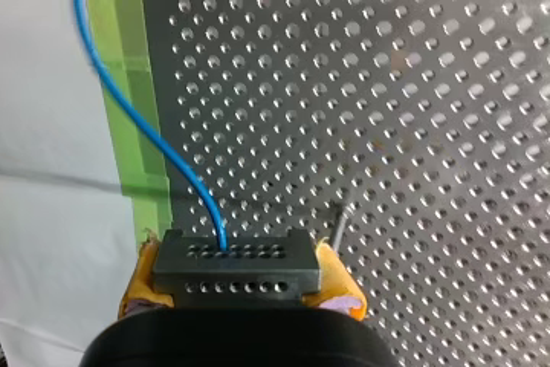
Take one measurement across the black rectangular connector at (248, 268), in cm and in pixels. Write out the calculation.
Real size ≈ 4.0 cm
Edge pixels: (153, 268), (318, 268)
Size in the image = 318 - 153 = 165 px
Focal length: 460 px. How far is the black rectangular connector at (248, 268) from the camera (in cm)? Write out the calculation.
Depth = focal length * real size / size in the image = 460 * 4.0 / 165 = 11.2 cm
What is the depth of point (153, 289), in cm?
11.4
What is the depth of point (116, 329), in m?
0.083
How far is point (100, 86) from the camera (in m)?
0.392
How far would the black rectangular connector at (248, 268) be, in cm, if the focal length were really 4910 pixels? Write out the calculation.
Depth = focal length * real size / size in the image = 4910 * 4.0 / 165 = 119.0 cm
